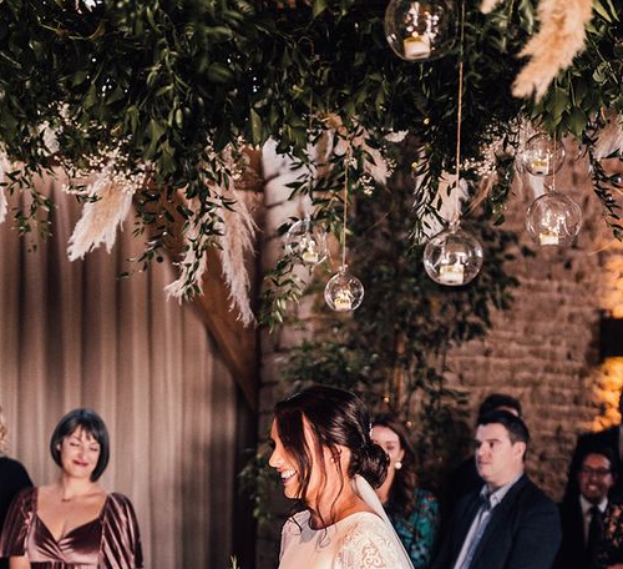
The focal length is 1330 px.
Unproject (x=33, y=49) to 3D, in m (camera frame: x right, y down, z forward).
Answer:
(-0.65, -0.55, 3.14)

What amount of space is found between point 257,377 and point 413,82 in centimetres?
394

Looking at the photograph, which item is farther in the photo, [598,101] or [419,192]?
[419,192]

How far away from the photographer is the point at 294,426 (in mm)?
3257

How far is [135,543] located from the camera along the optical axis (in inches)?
205

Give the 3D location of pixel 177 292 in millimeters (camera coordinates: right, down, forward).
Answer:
(-405, 25, 4027)

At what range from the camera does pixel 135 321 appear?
22.9 feet

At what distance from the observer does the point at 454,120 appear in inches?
140

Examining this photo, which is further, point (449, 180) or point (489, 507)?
point (489, 507)

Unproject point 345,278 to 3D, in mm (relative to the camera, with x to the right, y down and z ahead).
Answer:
(95, -15, 3712)

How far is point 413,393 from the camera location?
684 centimetres

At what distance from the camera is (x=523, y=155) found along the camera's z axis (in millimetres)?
3425

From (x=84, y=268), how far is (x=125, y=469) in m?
1.06

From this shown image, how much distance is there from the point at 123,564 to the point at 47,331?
196 centimetres

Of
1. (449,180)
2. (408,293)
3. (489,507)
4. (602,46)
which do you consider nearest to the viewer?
(602,46)

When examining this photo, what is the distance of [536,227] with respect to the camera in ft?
10.7

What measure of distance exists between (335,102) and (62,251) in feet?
12.0

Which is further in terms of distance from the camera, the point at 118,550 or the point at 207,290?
the point at 207,290

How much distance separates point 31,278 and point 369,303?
1719mm

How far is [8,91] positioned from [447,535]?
2637 millimetres

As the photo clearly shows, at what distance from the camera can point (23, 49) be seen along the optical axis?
3134 millimetres

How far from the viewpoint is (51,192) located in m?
6.75

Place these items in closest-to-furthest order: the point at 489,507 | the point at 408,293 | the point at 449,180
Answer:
1. the point at 449,180
2. the point at 489,507
3. the point at 408,293
